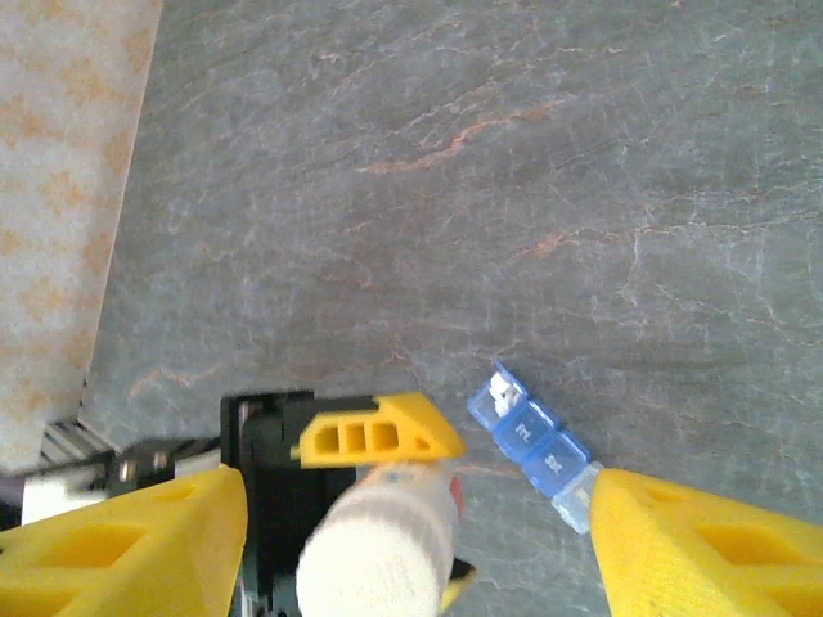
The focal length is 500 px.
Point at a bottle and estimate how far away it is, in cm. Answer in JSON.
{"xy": [378, 558], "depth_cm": 13.7}
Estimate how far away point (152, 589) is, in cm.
6.2
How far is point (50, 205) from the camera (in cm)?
63.9
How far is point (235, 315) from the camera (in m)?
0.521
